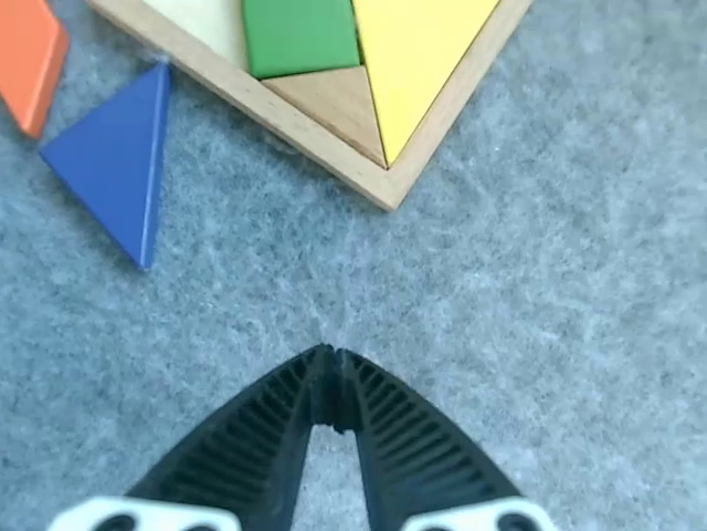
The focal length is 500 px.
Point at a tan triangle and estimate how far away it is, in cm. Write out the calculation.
Location: (335, 99)
Edges: (323, 125), (364, 67)
Span in the image = sqrt((364 - 323)^2 + (125 - 67)^2) = 71 px
Physical span ≈ 2.3 cm
Distance from the camera = focal length * physical span / span in the image = 500 * 2.3 / 71 = 16.2 cm
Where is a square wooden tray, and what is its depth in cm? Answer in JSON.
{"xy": [387, 187], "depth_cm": 16.4}
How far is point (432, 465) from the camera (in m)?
0.087
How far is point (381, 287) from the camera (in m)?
0.170
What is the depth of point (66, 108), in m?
0.159
